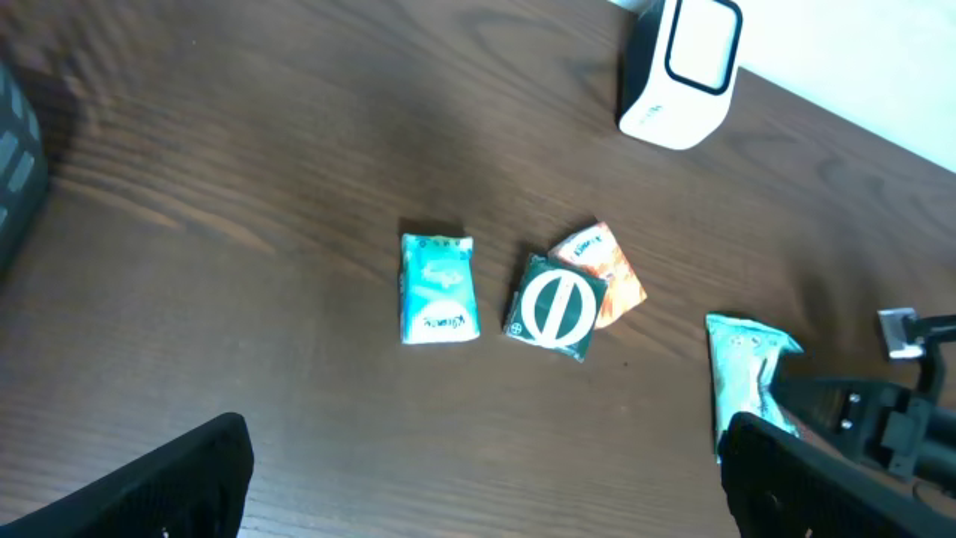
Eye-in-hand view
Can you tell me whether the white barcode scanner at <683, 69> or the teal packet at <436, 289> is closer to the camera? The nearer one is the teal packet.
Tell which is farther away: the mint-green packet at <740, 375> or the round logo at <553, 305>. The mint-green packet is further away.
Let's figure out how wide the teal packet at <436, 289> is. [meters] 0.051m, roughly.
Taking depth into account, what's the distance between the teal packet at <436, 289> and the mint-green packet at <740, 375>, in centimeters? 28.4cm
